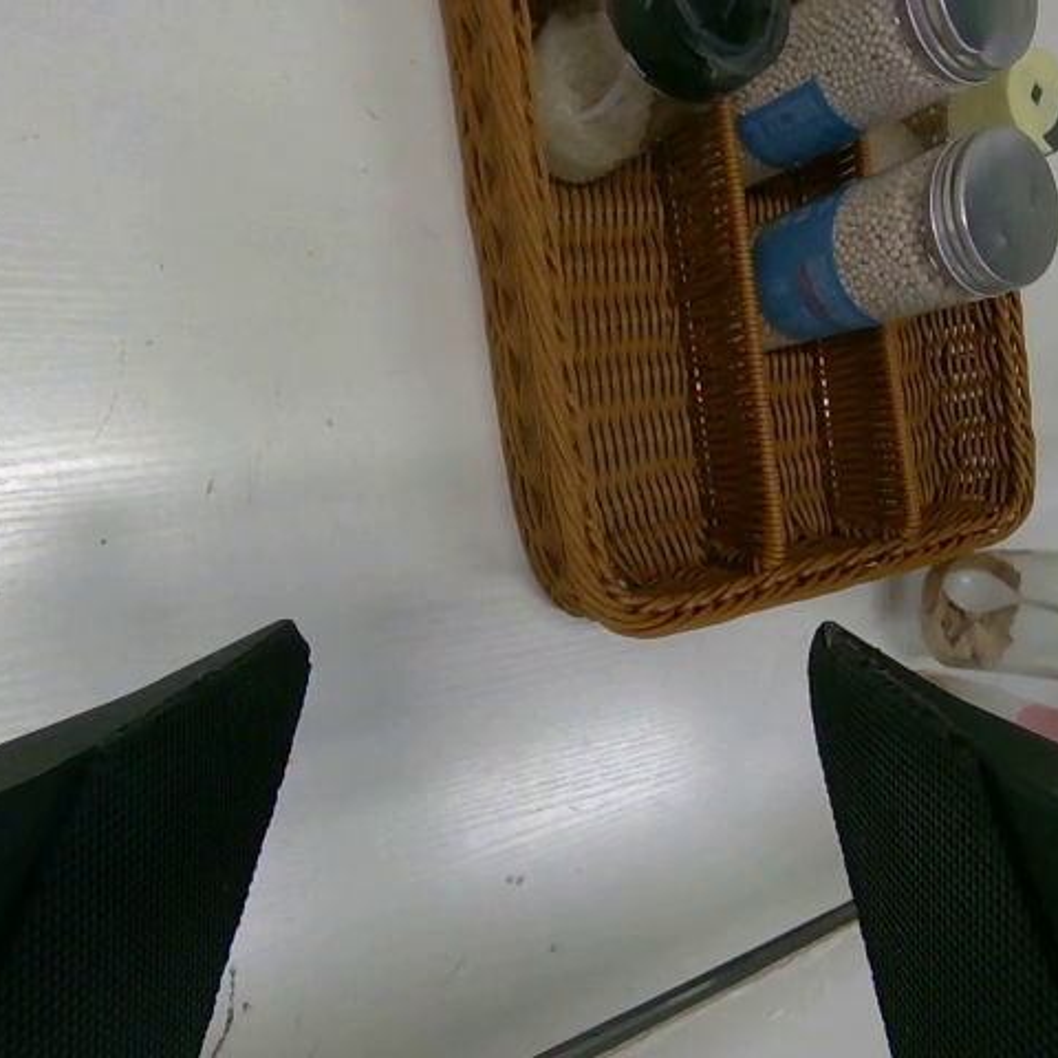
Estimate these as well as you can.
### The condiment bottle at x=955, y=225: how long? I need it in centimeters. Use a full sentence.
Taking its longest dimension, the condiment bottle at x=955, y=225 measures about 11.9 cm.

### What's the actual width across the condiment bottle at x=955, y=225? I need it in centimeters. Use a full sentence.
To grasp the condiment bottle at x=955, y=225, the gripper must open about 5.4 cm.

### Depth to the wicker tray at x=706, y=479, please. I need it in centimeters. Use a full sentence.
The estimated depth of the wicker tray at x=706, y=479 from the camera is 41.8 cm.

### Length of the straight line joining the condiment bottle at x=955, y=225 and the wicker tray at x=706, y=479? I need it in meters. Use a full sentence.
Between the condiment bottle at x=955, y=225 and the wicker tray at x=706, y=479, the distance is 0.161 m.

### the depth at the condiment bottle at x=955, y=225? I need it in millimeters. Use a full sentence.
The distance between the lens and the condiment bottle at x=955, y=225 is 297 mm.

